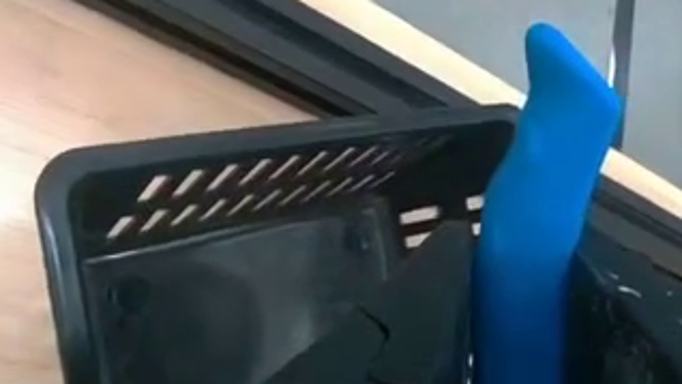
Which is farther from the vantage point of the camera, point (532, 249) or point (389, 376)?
point (532, 249)

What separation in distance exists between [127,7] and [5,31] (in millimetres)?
28

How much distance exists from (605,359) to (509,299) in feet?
0.061

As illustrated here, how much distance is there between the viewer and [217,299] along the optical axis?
184 mm

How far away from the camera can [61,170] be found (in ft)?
0.414

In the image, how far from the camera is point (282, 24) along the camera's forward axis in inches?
7.74

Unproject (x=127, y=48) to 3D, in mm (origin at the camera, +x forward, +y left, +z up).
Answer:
(187, 54, 37)

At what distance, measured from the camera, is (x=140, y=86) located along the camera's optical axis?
188 millimetres

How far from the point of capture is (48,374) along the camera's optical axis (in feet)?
0.546

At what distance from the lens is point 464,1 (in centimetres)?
145.6

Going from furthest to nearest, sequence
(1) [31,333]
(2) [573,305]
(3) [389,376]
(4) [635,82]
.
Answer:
(4) [635,82], (1) [31,333], (2) [573,305], (3) [389,376]

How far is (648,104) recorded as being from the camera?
1.745 meters

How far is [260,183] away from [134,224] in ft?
0.091

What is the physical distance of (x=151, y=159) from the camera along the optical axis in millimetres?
132

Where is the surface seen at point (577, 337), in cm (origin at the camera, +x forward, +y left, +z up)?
(8.3, -2.9, -1.8)

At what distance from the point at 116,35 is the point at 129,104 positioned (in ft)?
0.059

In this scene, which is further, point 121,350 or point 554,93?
point 121,350

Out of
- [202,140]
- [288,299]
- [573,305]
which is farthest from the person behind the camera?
[288,299]

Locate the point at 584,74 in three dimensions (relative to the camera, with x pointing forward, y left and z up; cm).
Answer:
(9.3, -3.4, 1.7)

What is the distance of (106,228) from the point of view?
0.511 feet

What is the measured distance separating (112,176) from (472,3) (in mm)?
1433

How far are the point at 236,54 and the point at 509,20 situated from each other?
143.2 centimetres

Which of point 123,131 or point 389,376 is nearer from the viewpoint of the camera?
point 389,376
